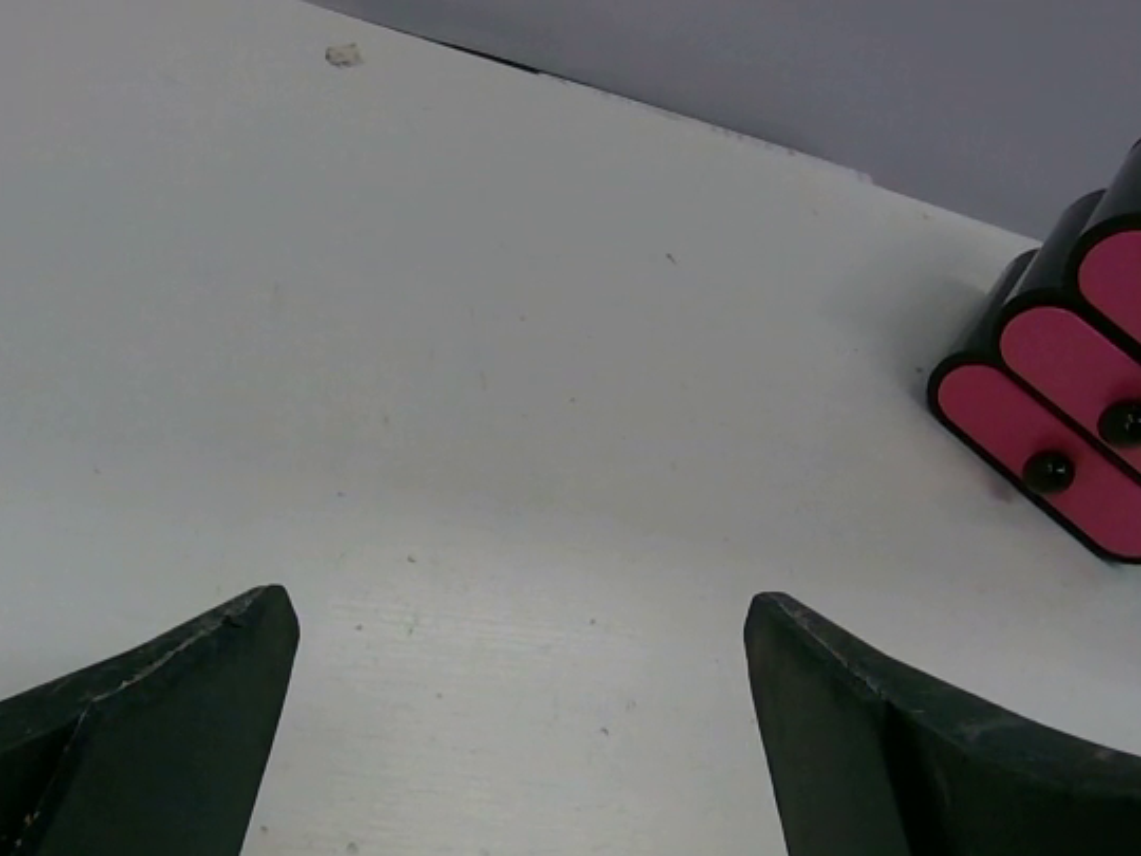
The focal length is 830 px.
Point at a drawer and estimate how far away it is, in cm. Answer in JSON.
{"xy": [1123, 523], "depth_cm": 54.4}
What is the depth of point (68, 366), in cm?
38.9
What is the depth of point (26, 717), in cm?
8.7
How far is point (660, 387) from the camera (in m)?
0.511
